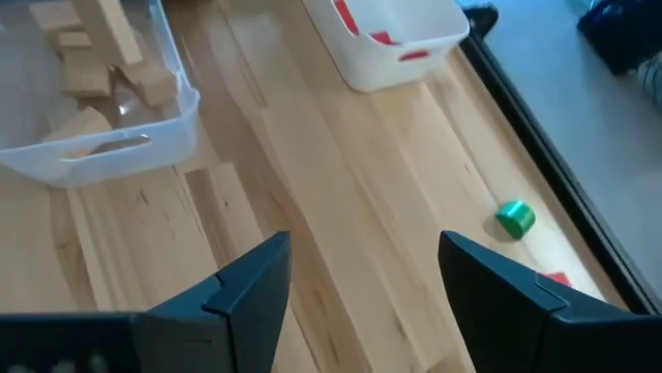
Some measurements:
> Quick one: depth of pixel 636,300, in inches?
about 15.5 inches
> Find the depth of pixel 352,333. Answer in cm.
about 29.5 centimetres
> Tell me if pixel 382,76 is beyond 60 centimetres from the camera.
no
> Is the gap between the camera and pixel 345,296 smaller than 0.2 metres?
no
